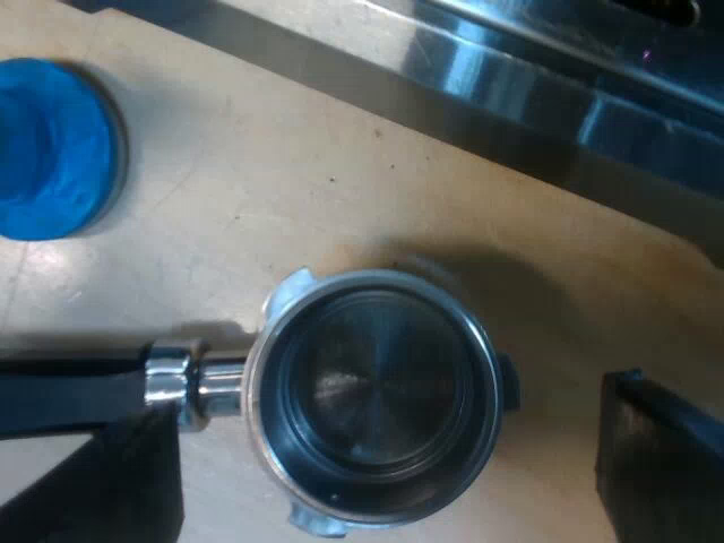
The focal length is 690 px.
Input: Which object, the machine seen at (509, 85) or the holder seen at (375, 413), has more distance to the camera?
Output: I'd go with the holder.
